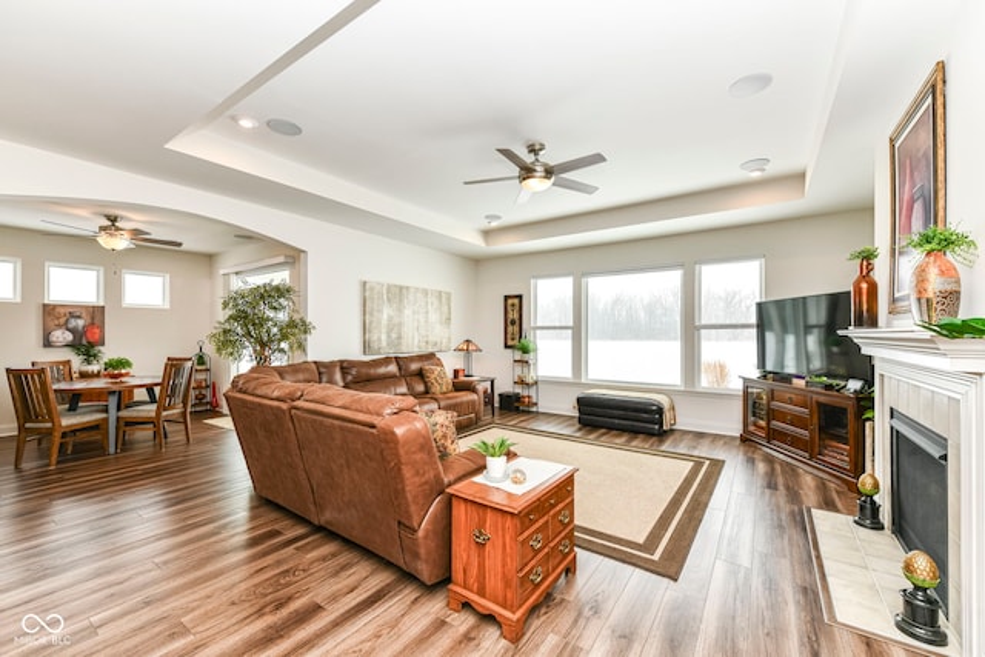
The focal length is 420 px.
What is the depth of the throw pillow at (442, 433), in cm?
244.3
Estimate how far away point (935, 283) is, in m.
1.678
